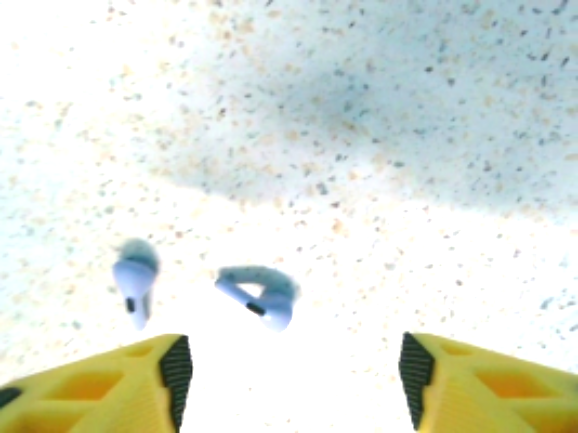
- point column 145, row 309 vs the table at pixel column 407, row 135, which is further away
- Point column 145, row 309
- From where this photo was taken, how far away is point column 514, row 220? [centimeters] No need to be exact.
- 13 centimetres
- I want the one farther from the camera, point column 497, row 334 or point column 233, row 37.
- Point column 497, row 334
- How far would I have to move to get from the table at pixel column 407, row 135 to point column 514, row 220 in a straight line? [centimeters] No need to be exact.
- 5 centimetres
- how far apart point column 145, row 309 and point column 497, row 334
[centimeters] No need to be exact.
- 15 centimetres
